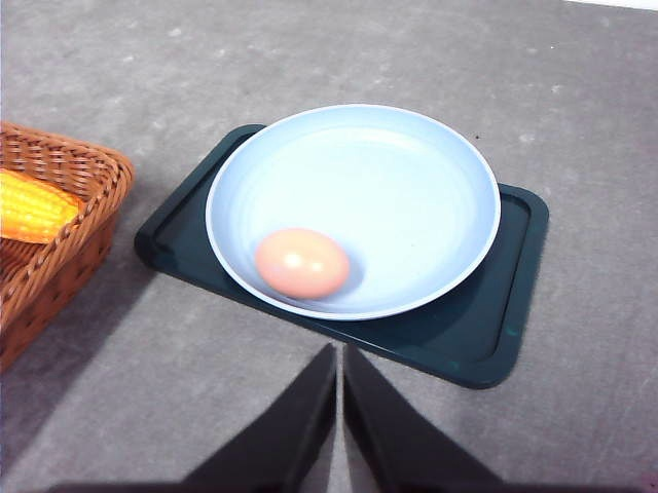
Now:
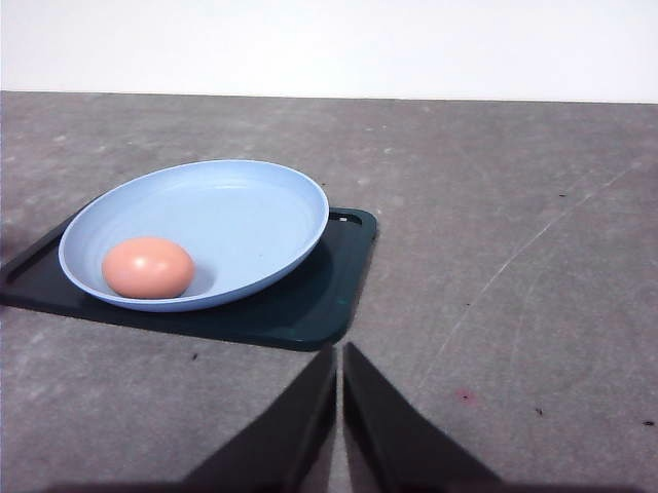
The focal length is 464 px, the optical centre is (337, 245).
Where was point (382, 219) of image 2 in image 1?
[553, 204]
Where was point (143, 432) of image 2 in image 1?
hidden
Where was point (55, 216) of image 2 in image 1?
[185, 150]
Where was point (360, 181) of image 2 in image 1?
[522, 137]
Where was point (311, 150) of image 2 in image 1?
[459, 79]
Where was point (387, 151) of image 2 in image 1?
[555, 90]
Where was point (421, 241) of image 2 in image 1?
[601, 246]
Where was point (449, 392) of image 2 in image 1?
[633, 475]
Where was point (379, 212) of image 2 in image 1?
[548, 191]
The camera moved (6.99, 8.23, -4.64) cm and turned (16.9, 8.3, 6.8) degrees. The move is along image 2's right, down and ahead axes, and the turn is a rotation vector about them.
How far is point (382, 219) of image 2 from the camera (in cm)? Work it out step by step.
Match in image 1: (553, 204)
Lens distortion: small
Without the rotation = (553, 204) rotated by (-16.9, -8.3, -6.8) degrees = (479, 320)
Shift in y = 320 − 219 = 101 px
Pixels from centre = 320 − 245 = 75 px
Depth = (focal length × move down − pixels from centre × move ahead) / shift = (464 × 8.23 − 75 × (-4.64)) / 101 = (3818.72 − (-348)) / 101 = 4166.72 / 101 = 41.3 cm
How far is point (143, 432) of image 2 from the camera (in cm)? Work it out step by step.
Match in image 1: hidden, so can't triangulate
Depth by eye ≈ 24.0 cm
